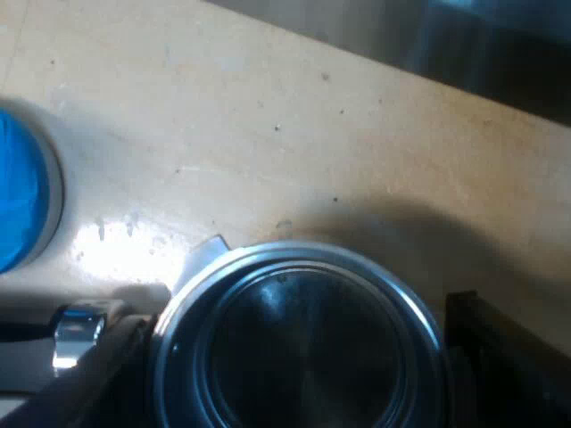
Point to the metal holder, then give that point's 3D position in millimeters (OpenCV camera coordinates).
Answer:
(295, 254), at (0, 6, 106)

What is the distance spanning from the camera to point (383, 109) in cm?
13.7

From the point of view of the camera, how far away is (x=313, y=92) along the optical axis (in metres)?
0.14

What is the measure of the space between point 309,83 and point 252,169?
0.03 m

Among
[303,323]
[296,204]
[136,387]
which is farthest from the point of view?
[296,204]

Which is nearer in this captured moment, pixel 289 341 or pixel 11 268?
pixel 289 341

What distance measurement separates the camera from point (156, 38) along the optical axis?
14.6 cm

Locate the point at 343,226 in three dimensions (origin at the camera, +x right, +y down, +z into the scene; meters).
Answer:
(0.013, 0.001, 0.140)

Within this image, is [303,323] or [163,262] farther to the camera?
[163,262]

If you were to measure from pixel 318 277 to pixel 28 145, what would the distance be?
0.284 feet

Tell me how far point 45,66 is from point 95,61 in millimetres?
15

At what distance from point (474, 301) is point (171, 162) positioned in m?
0.09

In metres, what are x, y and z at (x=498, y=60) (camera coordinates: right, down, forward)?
(0.049, -0.039, 0.131)

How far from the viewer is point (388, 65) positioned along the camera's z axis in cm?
13.6

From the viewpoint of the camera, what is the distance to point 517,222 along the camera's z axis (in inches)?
5.22

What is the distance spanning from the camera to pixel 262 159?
143 millimetres

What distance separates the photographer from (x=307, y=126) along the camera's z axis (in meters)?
0.14

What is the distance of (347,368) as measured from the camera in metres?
0.12
